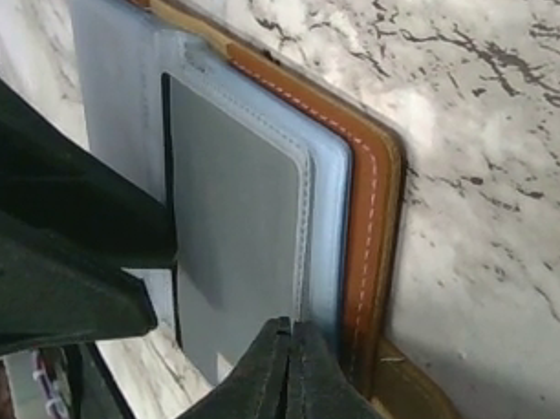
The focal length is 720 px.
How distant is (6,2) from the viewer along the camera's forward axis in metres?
0.377

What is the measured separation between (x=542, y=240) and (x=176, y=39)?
0.103 meters

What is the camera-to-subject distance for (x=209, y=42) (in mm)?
167

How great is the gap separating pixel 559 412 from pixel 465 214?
32mm

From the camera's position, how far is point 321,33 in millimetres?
133

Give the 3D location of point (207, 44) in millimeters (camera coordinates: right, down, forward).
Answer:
(-16, -38, 167)

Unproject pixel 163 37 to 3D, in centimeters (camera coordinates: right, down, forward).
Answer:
(-2.7, -4.0, 17.3)

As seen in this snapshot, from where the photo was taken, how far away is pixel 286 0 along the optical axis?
14.1cm

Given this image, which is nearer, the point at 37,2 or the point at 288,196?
the point at 288,196

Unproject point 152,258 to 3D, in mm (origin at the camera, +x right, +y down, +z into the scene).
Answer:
(-35, 14, 199)

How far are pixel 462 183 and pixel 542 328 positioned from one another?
0.025 meters

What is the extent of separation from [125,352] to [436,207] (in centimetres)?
25.5

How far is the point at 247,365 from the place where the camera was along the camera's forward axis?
0.381 ft

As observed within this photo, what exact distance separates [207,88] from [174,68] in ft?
0.054

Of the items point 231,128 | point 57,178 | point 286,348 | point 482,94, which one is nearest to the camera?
point 482,94

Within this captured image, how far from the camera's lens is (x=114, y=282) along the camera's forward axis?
169 mm

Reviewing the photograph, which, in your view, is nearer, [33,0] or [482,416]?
[482,416]

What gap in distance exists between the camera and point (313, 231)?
0.135 metres

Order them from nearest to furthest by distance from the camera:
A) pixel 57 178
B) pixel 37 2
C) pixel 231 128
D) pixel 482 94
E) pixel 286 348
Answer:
pixel 482 94 < pixel 286 348 < pixel 231 128 < pixel 57 178 < pixel 37 2

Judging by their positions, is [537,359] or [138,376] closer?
[537,359]

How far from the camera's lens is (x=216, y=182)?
0.165 m

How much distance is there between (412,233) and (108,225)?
100 millimetres

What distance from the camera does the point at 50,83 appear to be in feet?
1.098
